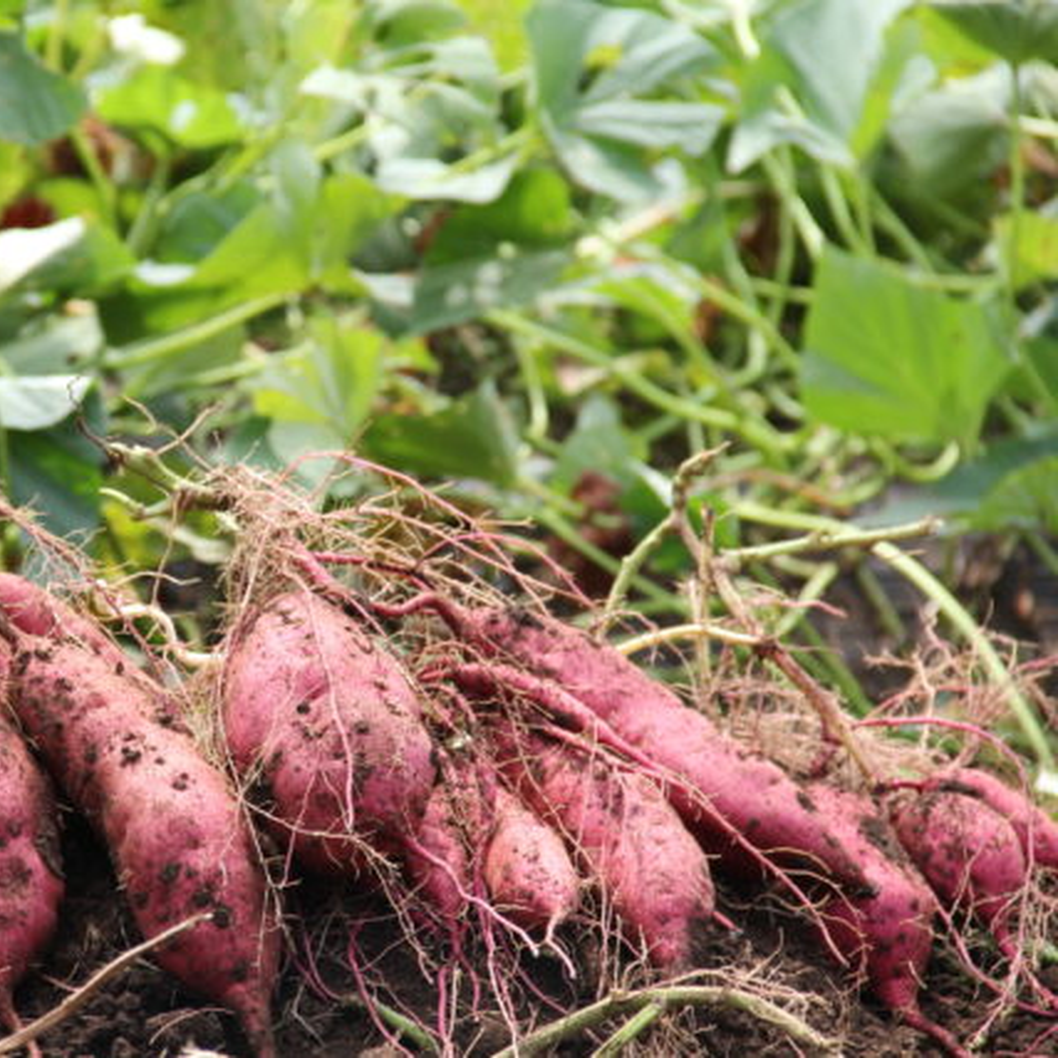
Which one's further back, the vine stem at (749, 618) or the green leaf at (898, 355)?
green leaf
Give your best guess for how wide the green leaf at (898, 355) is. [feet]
0.4
